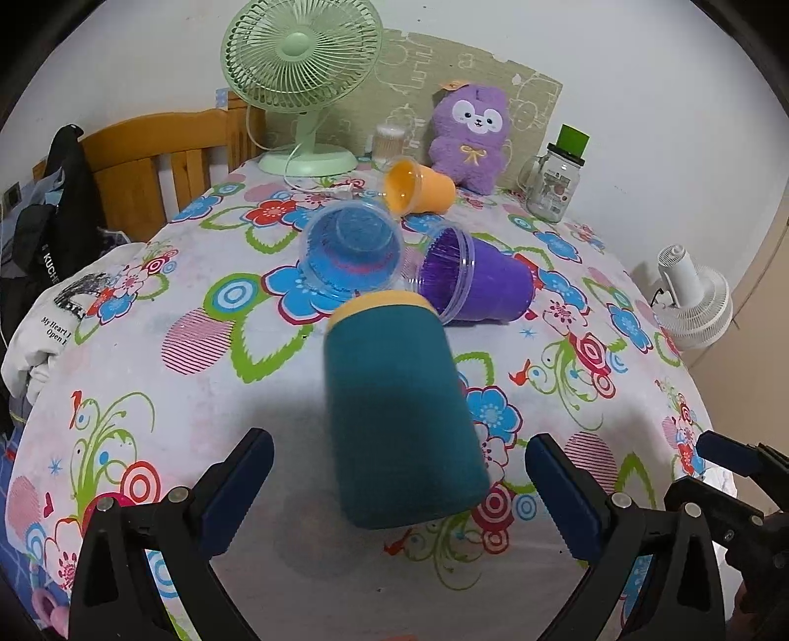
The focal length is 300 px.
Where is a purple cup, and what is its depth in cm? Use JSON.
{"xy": [467, 279], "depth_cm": 18.0}
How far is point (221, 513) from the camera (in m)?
0.065
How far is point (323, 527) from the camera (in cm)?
12.5
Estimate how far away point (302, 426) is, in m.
0.159
